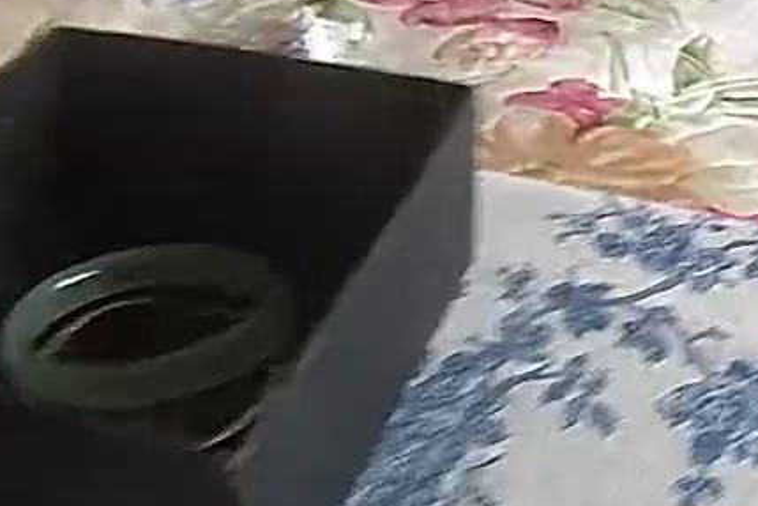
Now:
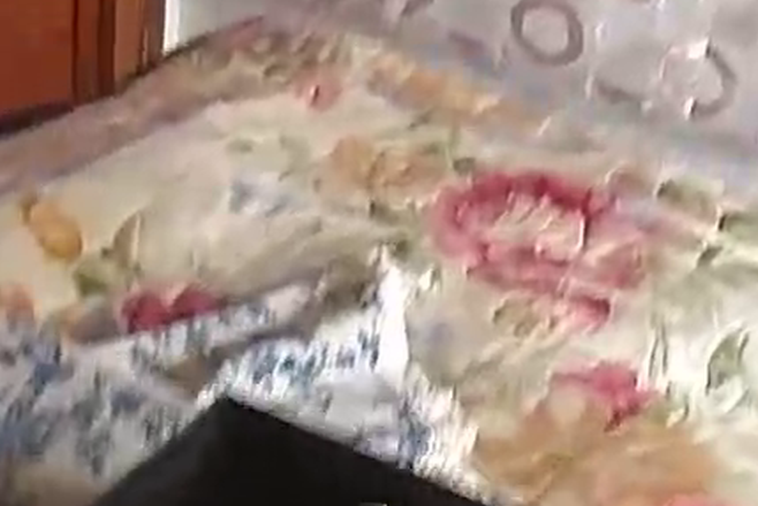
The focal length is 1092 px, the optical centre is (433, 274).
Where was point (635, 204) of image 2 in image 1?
out of view
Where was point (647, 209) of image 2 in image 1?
out of view
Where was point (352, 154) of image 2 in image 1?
out of view
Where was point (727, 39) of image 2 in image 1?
out of view
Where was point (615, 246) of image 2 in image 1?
out of view
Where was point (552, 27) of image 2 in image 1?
out of view
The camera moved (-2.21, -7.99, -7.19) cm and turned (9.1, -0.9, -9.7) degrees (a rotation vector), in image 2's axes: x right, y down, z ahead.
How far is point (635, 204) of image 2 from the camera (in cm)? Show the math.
Match in image 1: out of view, so can't triangulate
Depth by eye: about 133.4 cm
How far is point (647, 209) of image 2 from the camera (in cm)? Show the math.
Match in image 1: out of view, so can't triangulate
Depth by eye: about 132.6 cm
